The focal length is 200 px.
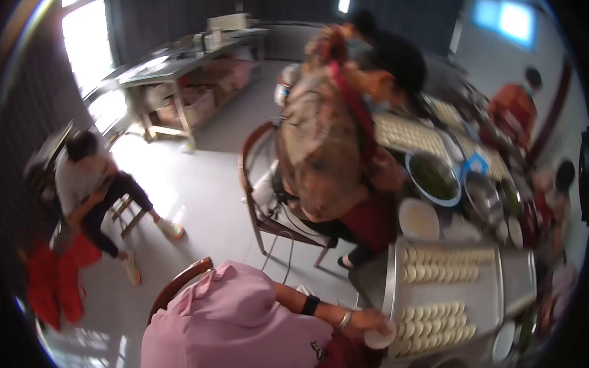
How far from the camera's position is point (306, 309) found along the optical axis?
304 millimetres

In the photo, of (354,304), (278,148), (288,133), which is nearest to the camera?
(288,133)

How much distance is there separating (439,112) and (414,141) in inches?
24.97

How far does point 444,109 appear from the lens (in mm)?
1249

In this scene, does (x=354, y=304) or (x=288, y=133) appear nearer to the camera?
(x=288, y=133)

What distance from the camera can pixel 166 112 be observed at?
1.505 metres

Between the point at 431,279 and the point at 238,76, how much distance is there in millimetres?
2600

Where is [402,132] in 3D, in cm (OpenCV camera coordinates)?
(59.9, -27.9, 94.8)

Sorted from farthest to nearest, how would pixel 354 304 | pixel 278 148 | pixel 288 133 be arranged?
1. pixel 354 304
2. pixel 278 148
3. pixel 288 133

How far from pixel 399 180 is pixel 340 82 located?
1.390 feet

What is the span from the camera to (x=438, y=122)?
1.058 m

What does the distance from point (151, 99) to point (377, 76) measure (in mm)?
2023

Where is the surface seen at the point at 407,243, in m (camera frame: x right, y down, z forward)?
(0.367, 0.195, 0.548)

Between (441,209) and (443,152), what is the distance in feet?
1.445

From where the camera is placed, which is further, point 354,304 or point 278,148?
point 354,304

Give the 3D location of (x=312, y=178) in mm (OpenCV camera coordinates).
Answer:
(44, -14, 484)

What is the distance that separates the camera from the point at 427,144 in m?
0.903

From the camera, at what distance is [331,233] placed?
74.0 cm

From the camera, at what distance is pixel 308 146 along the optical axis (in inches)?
18.06

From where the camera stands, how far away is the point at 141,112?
1.624 meters

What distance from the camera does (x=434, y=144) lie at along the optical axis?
3.006 feet

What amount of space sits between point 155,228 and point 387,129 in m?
1.599
